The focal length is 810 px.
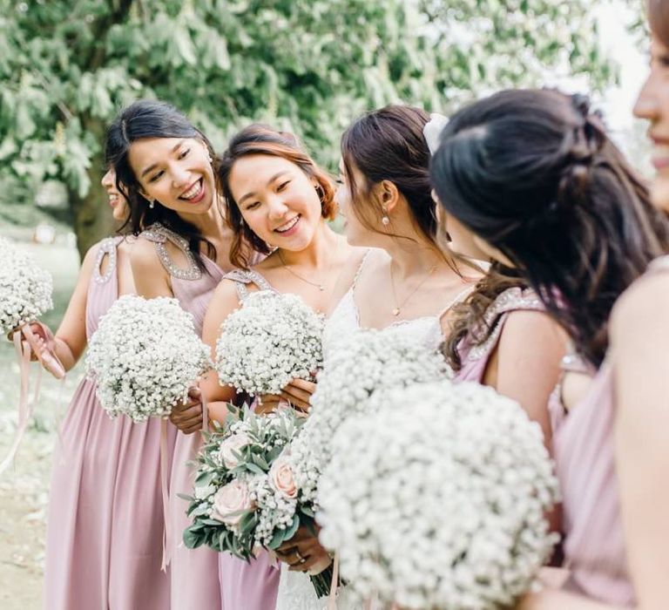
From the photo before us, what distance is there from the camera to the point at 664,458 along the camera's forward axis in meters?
1.17

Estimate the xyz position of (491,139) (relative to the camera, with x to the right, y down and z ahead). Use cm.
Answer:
(31, -33, 162)

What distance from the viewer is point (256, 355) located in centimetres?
297

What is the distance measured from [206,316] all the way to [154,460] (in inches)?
31.7

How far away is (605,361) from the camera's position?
1.49 meters

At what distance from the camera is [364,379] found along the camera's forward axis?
200cm

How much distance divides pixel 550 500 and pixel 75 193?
8838 millimetres

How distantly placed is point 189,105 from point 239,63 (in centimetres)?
63

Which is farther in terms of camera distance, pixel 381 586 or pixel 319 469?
pixel 319 469

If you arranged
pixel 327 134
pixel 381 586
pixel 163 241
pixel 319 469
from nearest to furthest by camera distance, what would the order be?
pixel 381 586, pixel 319 469, pixel 163 241, pixel 327 134

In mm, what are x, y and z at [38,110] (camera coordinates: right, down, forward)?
(-2519, -1658, 6906)

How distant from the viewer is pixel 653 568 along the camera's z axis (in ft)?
3.99

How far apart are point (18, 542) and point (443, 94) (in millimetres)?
5687

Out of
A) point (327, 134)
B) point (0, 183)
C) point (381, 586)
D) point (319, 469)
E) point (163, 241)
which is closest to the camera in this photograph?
point (381, 586)

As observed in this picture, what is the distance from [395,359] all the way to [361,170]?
3.56 feet

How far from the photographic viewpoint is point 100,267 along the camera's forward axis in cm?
406

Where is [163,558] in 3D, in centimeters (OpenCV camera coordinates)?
(-79, 117, 376)

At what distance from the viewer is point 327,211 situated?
369cm

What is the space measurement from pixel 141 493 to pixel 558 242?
111 inches

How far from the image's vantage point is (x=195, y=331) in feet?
12.5

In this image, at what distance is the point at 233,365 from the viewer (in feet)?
9.94

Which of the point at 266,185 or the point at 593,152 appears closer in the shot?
the point at 593,152

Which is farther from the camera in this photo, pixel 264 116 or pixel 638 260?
pixel 264 116
